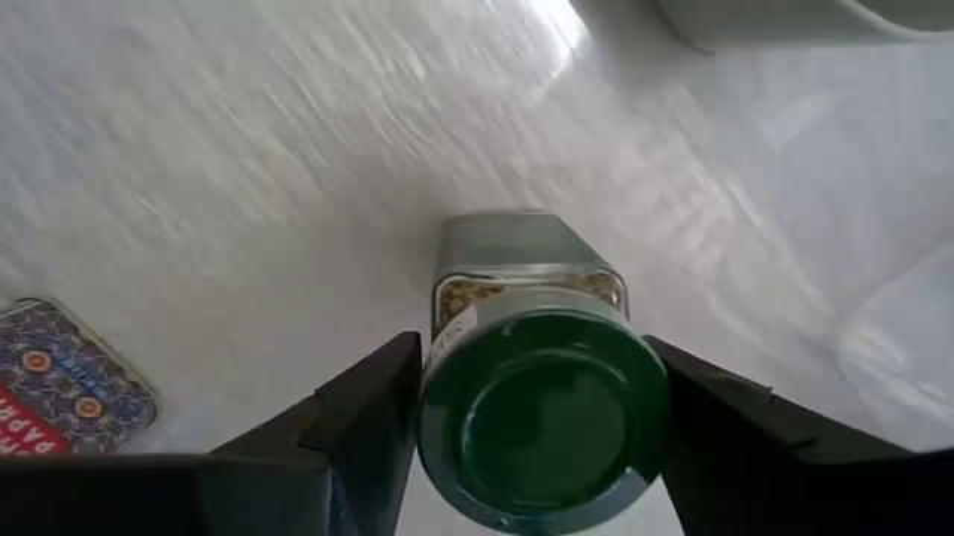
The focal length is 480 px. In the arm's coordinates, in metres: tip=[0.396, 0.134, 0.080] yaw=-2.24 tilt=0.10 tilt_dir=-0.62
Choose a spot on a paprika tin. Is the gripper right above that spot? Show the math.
Paprika tin: at (60, 387)
Going straight down, the gripper lands at: (527, 351)
Gap right in the picture ~ -0.157 m
Gap up in the picture ~ -0.036 m
Picture right, in the arm's axes = (cos(yaw), sin(yaw)) = (cos(-2.24), sin(-2.24)) = (-0.620, -0.784)
Picture up, in the arm's axes = (-sin(yaw), cos(yaw)) = (0.784, -0.620)
Move = gap right * picture right + gap up * picture up = -0.157 * (-0.620, -0.784) + (-0.036) * (0.784, -0.620) = (0.069, 0.145) m
New position = tip + move = (0.396, 0.134) + (0.069, 0.145) = (0.465, 0.279) m
Distance to move = sqrt(0.069**2 + 0.145**2) = 0.161 m
Lined up (within 0.02 m)? 0.161 >= 0.02, so no
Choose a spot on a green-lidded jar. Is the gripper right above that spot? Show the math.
Green-lidded jar: at (540, 417)
Going straight down, the gripper lands at: (527, 351)
Gap right in the picture ~ -0.001 m
Gap up in the picture ~ 0.003 m
Picture right, in the arm's axes = (cos(yaw), sin(yaw)) = (cos(-2.24), sin(-2.24)) = (-0.620, -0.784)
Picture up, in the arm's axes = (-sin(yaw), cos(yaw)) = (0.784, -0.620)
Move = gap right * picture right + gap up * picture up = -0.001 * (-0.620, -0.784) + 0.003 * (0.784, -0.620) = (0.003, -0.001) m
New position = tip + move = (0.396, 0.134) + (0.003, -0.001) = (0.399, 0.133) m
Distance to move = sqrt(0.003**2 + (-0.001)**2) = 0.003 m
Lined up (within 0.02 m)? 0.003 < 0.02, so yes
